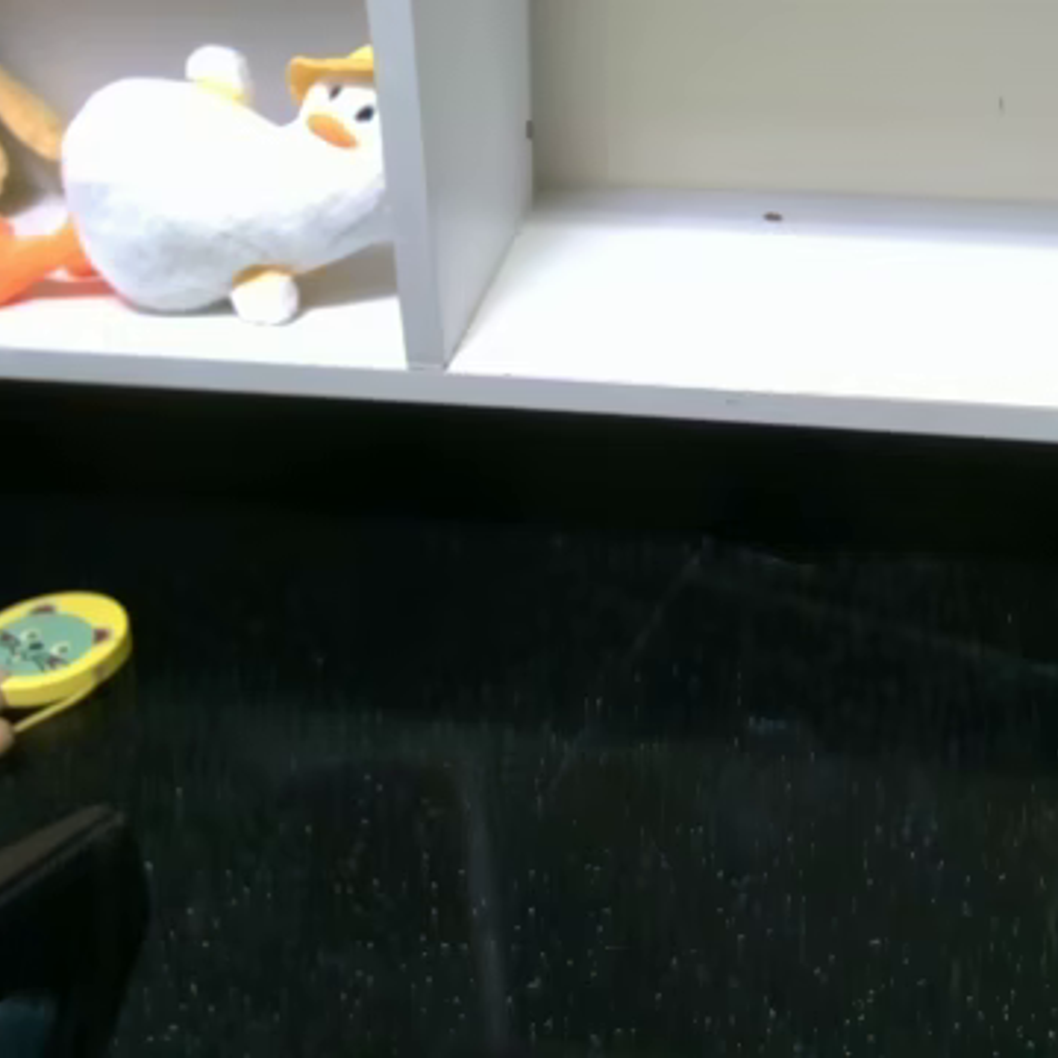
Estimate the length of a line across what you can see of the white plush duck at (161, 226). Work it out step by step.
Real size ≈ 7.3 cm
Edges: (161, 83), (161, 310)
Size in the image = 310 - 83 = 227 px
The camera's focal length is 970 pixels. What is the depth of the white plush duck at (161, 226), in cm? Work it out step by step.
Distance from the camera = focal length * real size / size in the image = 970 * 7.3 / 227 = 31.2 cm
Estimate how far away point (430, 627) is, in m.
0.345
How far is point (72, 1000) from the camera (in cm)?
8.6
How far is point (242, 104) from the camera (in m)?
0.329
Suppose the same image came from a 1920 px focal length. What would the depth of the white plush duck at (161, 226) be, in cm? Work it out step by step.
Distance from the camera = focal length * real size / size in the image = 1920 * 7.3 / 227 = 61.7 cm
